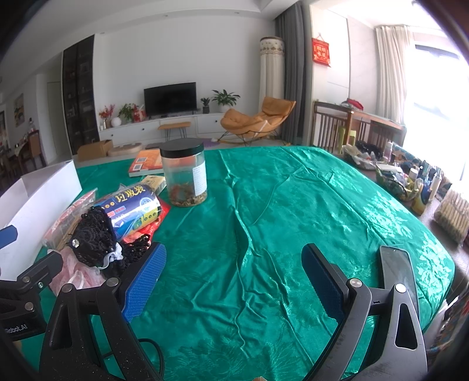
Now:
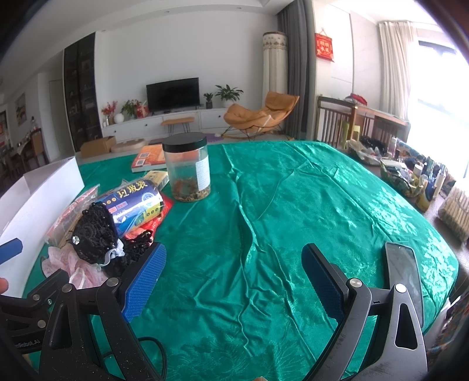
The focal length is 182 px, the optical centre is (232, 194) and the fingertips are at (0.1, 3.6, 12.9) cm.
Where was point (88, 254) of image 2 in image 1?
[87, 257]
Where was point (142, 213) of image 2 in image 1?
[140, 217]
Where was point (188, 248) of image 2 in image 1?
[185, 252]
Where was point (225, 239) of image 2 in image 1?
[221, 243]
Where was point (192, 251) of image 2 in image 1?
[188, 255]
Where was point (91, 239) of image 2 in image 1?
[90, 242]
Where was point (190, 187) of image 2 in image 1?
[187, 192]
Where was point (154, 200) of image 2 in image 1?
[151, 205]
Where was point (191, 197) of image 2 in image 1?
[187, 202]
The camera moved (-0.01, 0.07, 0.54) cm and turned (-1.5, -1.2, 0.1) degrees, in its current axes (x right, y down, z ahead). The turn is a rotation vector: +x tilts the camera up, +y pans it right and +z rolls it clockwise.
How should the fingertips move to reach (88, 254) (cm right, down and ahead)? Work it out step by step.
Match in image 1: (87, 257)
Lens distortion: too large to triangulate
Depth by eye: about 14.1 cm
Right of the camera: about -15.4 cm
Down from the camera: about 6.4 cm
Offset = (right, down, depth) - fingertips = (-15.4, 6.4, 14.1) - (0.1, 3.6, 12.9) = (-15.5, 2.8, 1.2) cm
Between the fingers? no
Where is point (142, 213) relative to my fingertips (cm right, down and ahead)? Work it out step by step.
Match in image 1: (140, 217)
Lens distortion: too large to triangulate
Depth by eye: about 23.9 cm
Right of the camera: about -13.0 cm
Down from the camera: about 2.8 cm
Offset = (right, down, depth) - fingertips = (-13.0, 2.8, 23.9) - (0.1, 3.6, 12.9) = (-13.1, -0.8, 11.0) cm
Between the fingers? no
